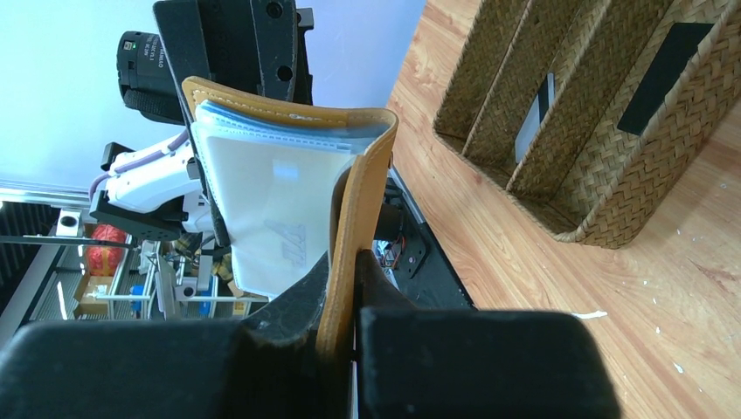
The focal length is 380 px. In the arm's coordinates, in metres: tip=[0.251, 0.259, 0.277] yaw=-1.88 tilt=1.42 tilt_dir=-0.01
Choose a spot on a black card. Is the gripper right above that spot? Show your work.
Black card: pixel (665, 52)
Spot straight below the gripper: (699, 290)
Offset right in the image ≈ 0.029 m, ignoring height (the point only appears left of the landing spot because of the viewpoint)
Offset up in the image ≈ 0.178 m
Image right, in the arm's axes = (cos(yaw), sin(yaw)) = (cos(-1.88), sin(-1.88)) = (-0.304, -0.953)
Image up, in the arm's axes = (-sin(yaw), cos(yaw)) = (0.953, -0.304)
Move = offset right × image right + offset up × image up = 0.029 × (-0.304, -0.953) + 0.178 × (0.953, -0.304) = (0.161, -0.082) m
Goal = tip + move = (0.251, 0.259) + (0.161, -0.082) = (0.412, 0.177) m
Distance to move = √(0.161² + (-0.082)²) = 0.181 m
Lined up (within 0.02 m)? 0.181 ≥ 0.02, so no
